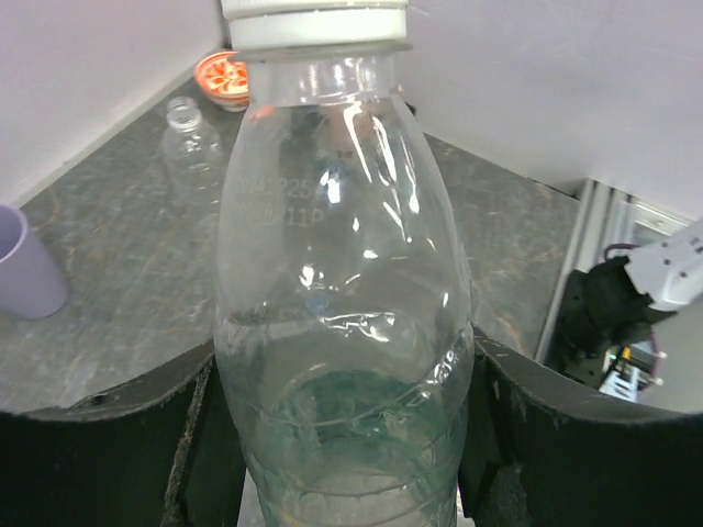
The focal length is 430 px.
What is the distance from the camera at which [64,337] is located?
498 millimetres

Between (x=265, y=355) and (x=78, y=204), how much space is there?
25.51 inches

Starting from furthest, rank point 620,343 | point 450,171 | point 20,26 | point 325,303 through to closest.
1. point 450,171
2. point 20,26
3. point 620,343
4. point 325,303

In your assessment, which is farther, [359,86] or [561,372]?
[561,372]

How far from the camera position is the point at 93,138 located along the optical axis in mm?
672

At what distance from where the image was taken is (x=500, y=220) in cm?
66.7

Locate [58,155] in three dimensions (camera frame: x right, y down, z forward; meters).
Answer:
(-0.449, -0.165, 0.638)

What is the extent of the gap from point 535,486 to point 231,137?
711 mm

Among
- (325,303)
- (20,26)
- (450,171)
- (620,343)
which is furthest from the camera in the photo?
(450,171)

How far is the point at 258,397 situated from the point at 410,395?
0.091 ft

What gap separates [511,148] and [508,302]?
0.316m

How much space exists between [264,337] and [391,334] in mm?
23

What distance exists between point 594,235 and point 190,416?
719 millimetres

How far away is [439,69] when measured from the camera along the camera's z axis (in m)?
0.713

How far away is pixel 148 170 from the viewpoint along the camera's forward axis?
64.2cm

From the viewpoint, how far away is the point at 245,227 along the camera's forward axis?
0.081 metres

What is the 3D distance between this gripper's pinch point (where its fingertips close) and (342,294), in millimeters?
76

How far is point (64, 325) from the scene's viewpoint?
19.87 inches

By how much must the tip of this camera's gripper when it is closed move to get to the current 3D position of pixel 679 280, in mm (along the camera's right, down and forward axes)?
(309, -4, 257)

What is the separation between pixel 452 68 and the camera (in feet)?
2.301

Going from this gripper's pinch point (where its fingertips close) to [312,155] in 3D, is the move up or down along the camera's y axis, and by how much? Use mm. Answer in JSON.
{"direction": "up", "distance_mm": 38}

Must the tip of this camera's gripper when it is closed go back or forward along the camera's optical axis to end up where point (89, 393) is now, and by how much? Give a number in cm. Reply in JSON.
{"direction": "forward", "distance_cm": 31.9}

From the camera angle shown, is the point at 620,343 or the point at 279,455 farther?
the point at 620,343

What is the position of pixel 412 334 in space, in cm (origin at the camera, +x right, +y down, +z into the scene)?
(1.0, 1.3, 7.8)

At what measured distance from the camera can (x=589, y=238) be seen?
0.665 metres

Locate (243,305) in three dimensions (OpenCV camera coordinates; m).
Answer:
(-0.021, 0.008, 0.080)

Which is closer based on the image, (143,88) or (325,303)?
(325,303)
